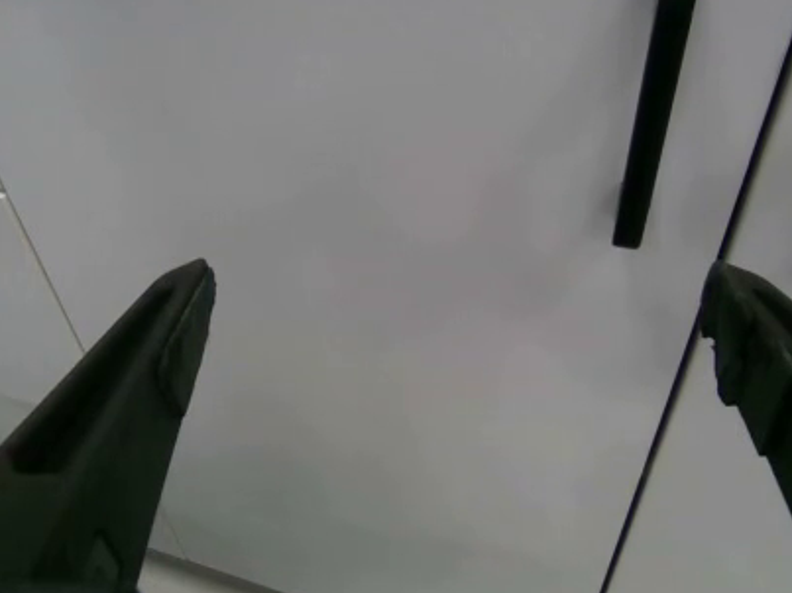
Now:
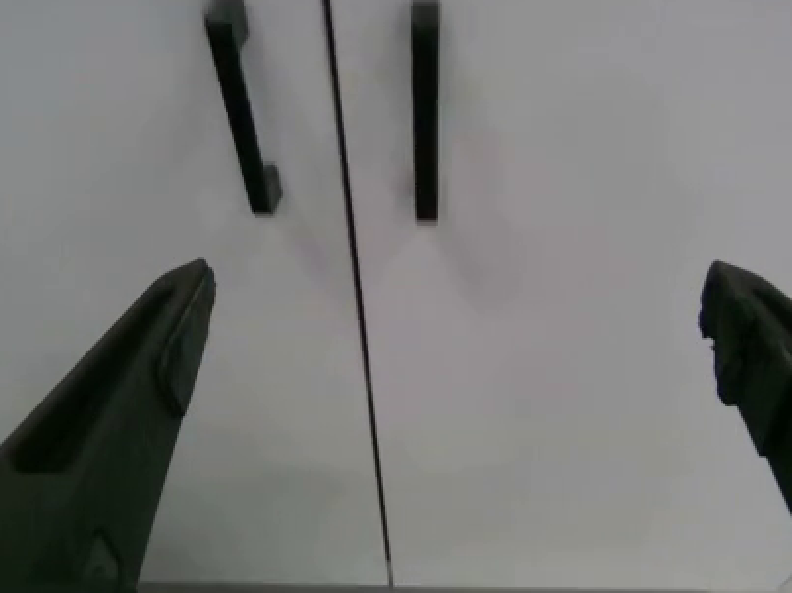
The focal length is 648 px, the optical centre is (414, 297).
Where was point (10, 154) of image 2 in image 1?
[339, 109]
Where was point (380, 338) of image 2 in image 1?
[694, 400]
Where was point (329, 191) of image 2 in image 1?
[717, 212]
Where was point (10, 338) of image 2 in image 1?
[263, 312]
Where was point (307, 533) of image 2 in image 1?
[503, 583]
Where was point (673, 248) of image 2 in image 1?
out of view
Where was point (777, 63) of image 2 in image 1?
out of view
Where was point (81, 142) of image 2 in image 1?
[426, 106]
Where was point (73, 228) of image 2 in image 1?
[377, 205]
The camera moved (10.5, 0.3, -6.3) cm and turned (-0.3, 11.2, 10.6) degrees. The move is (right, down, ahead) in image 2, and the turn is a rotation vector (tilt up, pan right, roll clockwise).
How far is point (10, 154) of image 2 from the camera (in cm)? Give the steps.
In image 1: (339, 109)
Lens distortion: small
Corrected for the turn = (339, 109) rotated by (0.3, -11.2, -10.6) degrees = (170, 126)
Disparity in x = 170 - 10 = 160 px
Pixels from centre = 170 - 414 = -244 px
Depth = (focal length * move right - pixels from centre * move ahead) / disparity = (648 * 10.5 - (-244) * (-6.3)) / 160 = (6804 - 1537.2) / 160 = 5266.8 / 160 = 32.9 cm
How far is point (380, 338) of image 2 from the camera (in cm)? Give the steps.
In image 1: (694, 400)
Lens distortion: small
Corrected for the turn = (694, 400) rotated by (0.3, -11.2, -10.6) degrees = (567, 352)
Disparity in x = 567 - 380 = 187 px
Pixels from centre = 567 - 414 = 153 px
Depth = (focal length * move right - pixels from centre * move ahead) / disparity = (648 * 10.5 - 153 * (-6.3)) / 187 = (6804 - (-963.9)) / 187 = 7767.9 / 187 = 41.5 cm
